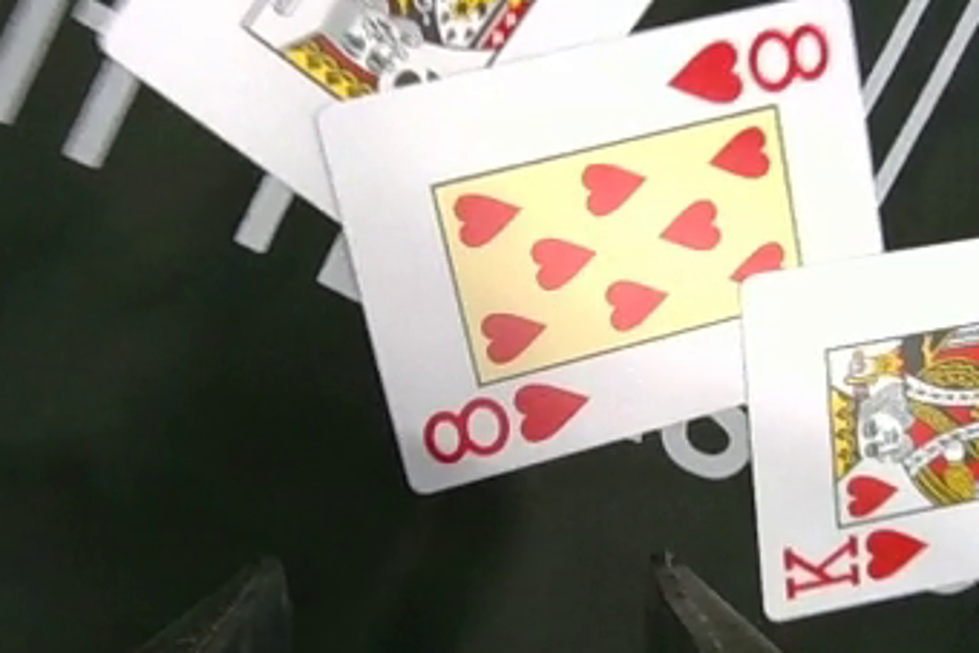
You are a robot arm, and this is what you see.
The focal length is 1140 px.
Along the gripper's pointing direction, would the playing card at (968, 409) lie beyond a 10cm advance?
No
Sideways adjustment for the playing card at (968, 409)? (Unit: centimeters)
Right 9cm
